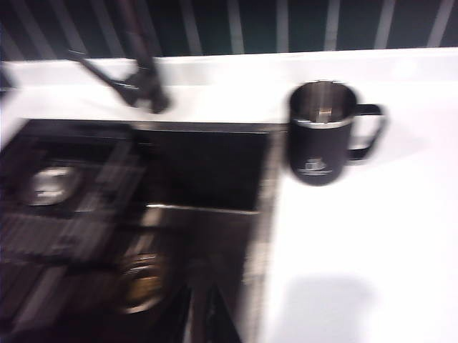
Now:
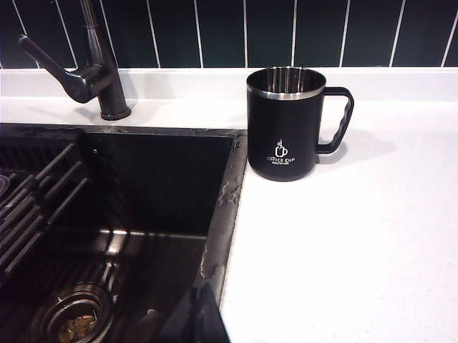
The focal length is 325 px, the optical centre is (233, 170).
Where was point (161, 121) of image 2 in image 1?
[201, 113]
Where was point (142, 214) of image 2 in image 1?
[189, 193]
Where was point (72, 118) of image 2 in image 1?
[119, 112]
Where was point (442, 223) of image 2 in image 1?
out of view
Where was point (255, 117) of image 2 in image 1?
[293, 136]
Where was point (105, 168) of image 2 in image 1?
[155, 158]
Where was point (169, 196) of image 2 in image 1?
[213, 180]
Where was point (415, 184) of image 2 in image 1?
[443, 191]
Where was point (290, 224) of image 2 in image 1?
[323, 234]
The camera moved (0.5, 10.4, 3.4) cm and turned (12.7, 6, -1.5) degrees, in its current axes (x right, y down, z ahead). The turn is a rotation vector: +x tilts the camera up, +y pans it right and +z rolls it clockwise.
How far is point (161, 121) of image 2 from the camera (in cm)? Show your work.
Same point in image 1: (201, 113)
Lens distortion: small
Corrected for the turn = (201, 113) rotated by (-12.7, -6, 1.5) degrees = (167, 184)
Shift in y = 184 - 121 = 63 px
Pixels from centre = 184 - 170 = 14 px
Depth = (focal length · move down - pixels from centre · move ahead) / shift = (325 · 10.4 - 14 · 3.4) / 63 = (3380 - 47.6) / 63 = 3332.4 / 63 = 52.9 cm
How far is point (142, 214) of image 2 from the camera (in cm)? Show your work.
Same point in image 1: (189, 193)
Lens distortion: small
Corrected for the turn = (189, 193) rotated by (-12.7, -6, 1.5) degrees = (149, 267)
Shift in y = 267 - 214 = 53 px
Pixels from centre = 267 - 170 = 97 px
Depth = (focal length · move down - pixels from centre · move ahead) / shift = (325 · 10.4 - 97 · 3.4) / 53 = (3380 - 329.8) / 53 = 3050.2 / 53 = 57.6 cm
